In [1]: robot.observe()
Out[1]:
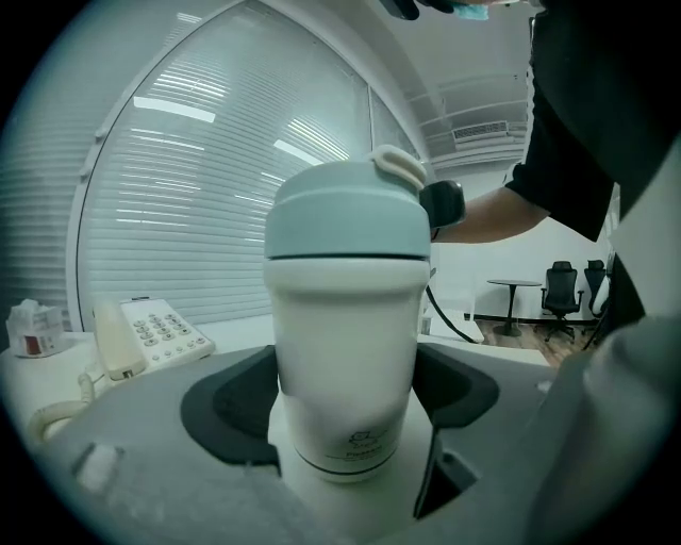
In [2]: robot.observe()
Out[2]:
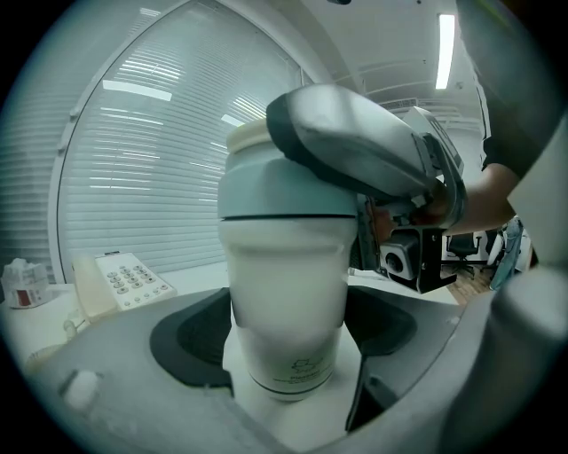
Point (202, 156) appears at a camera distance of 43.3 centimetres.
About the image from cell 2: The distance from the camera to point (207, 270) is 39.3 centimetres.
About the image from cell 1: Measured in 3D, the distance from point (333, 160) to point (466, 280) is 270.1 centimetres.
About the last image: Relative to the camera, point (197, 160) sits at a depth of 42.0 centimetres.
